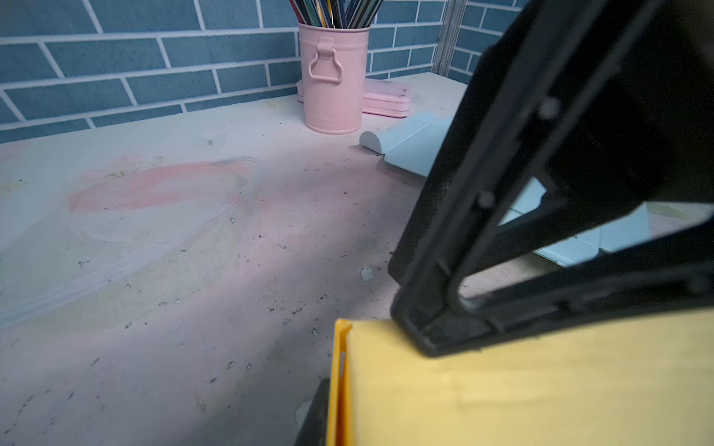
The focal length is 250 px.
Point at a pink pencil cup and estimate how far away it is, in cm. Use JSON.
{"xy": [333, 50], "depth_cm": 30.4}
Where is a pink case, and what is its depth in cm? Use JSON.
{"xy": [388, 96], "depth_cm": 41.6}
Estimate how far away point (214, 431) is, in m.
0.13
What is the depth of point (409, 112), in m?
0.46
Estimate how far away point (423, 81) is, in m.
0.60
